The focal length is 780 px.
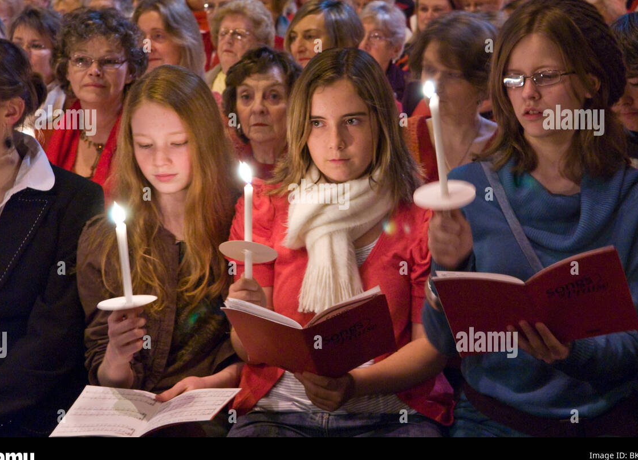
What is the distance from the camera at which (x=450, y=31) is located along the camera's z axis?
2.95m

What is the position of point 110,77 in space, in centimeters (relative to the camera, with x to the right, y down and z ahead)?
(-88, -65, 330)

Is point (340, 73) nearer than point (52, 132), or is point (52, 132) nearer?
point (340, 73)

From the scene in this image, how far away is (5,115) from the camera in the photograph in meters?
2.56

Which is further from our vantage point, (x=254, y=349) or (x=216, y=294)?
(x=216, y=294)

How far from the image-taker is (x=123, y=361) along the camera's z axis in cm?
221

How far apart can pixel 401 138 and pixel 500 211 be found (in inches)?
16.2

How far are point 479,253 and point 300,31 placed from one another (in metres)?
1.96

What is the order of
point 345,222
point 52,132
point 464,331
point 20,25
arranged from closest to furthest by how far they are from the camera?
point 464,331
point 345,222
point 52,132
point 20,25

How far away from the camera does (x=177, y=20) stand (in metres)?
4.12

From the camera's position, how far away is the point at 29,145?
2.59 m

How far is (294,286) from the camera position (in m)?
2.33

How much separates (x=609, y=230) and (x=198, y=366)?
4.13 feet

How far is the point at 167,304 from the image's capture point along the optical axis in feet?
7.83

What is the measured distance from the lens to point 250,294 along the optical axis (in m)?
2.09

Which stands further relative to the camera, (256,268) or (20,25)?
(20,25)

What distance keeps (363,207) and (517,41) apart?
0.64 meters

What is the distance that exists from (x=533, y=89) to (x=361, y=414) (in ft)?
3.36

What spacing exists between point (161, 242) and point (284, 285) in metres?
0.42

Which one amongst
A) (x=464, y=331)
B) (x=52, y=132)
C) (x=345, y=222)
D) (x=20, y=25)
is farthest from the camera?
(x=20, y=25)

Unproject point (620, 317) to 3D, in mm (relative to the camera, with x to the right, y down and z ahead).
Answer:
(713, 207, 1851)

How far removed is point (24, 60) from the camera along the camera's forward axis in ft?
8.69

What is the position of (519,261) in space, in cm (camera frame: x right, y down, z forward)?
(54, 9, 212)
